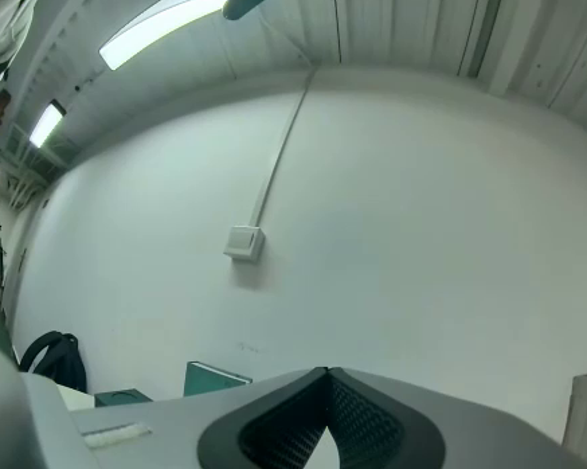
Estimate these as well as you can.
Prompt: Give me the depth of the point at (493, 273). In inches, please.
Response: about 14.2 in

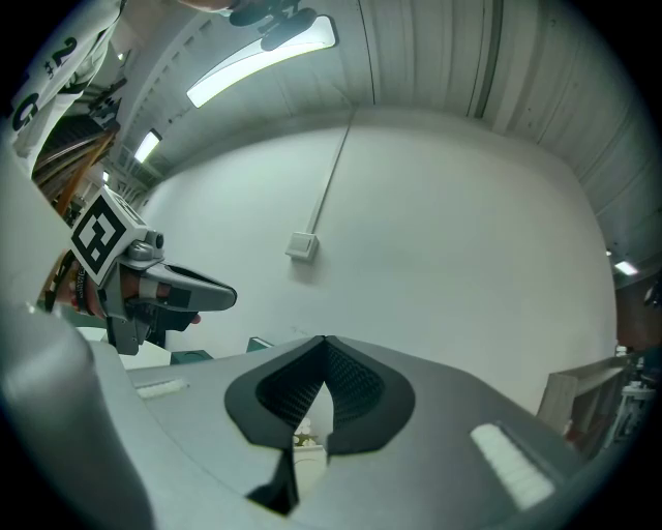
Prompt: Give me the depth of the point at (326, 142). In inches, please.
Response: about 29.4 in

